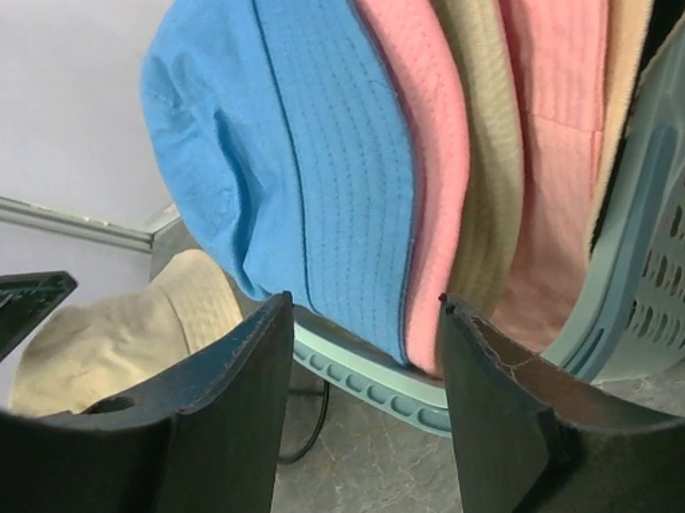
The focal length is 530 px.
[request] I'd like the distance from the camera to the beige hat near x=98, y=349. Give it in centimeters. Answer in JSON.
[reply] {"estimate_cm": 36.7}
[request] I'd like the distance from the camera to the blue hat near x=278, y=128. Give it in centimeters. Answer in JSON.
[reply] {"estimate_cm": 21.1}
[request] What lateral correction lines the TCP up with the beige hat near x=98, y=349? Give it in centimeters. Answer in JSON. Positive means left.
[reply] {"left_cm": 19.0}
